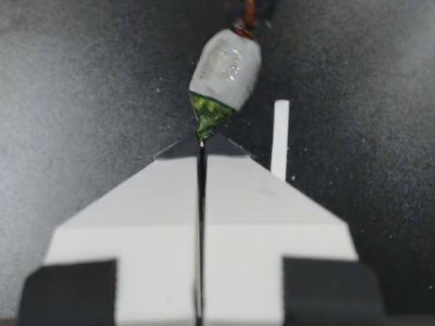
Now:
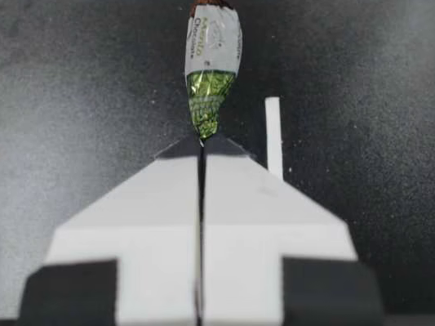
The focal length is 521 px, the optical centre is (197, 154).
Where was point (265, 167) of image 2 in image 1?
[268, 168]
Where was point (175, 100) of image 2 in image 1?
[182, 91]
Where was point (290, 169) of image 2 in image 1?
[293, 176]
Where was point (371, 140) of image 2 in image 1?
[378, 155]
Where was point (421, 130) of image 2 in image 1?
[429, 151]
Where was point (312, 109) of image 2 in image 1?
[322, 117]
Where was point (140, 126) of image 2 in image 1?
[143, 115]
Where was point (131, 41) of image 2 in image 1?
[141, 22]
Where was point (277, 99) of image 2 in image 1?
[287, 102]
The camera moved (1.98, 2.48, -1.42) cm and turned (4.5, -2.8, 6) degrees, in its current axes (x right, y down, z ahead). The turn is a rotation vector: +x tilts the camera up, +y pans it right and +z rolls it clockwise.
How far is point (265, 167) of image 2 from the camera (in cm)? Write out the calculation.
In image 1: (268, 168)
Lens distortion: small
Without the rotation = (268, 168) rotated by (-4.5, 2.8, -6) degrees = (298, 200)
Disparity in x = 298 − 265 = 33 px
Pixels from centre = 298 − 197 = 101 px
Depth = (focal length × move right − pixels from centre × move ahead) ÷ disparity = (521 × 1.98 − 101 × (-1.42)) ÷ 33 = (1031.58 − (-143.42)) ÷ 33 = 1175 ÷ 33 = 35.6 cm
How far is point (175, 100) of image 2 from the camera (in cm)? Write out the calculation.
In image 1: (182, 91)
Lens distortion: small
Without the rotation = (182, 91) rotated by (-4.5, 2.8, -6) degrees = (203, 133)
Disparity in y = 133 − 100 = 33 px
Pixels from centre = 133 − 154 = -21 px
Depth = (focal length × move down − pixels from centre × move ahead) ÷ disparity = (521 × 2.48 − (-21) × (-1.42)) ÷ 33 = (1292.08 − 29.82) ÷ 33 = 1262.26 ÷ 33 = 38.3 cm
